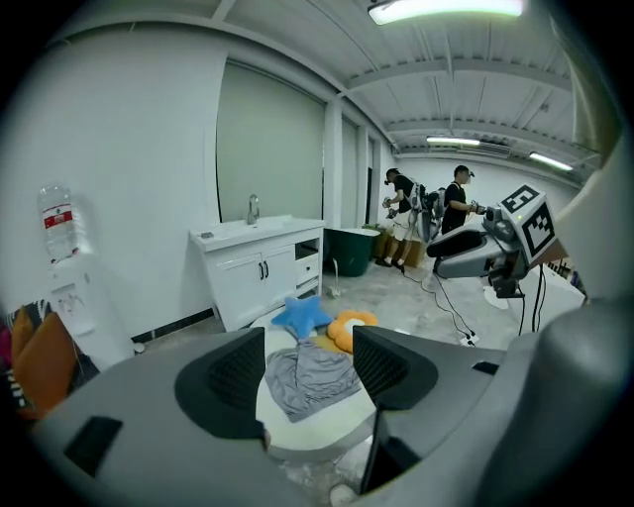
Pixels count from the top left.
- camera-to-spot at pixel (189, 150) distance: 76.5 centimetres
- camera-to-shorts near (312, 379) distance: 53.0 centimetres
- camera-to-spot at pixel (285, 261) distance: 108.5 centimetres
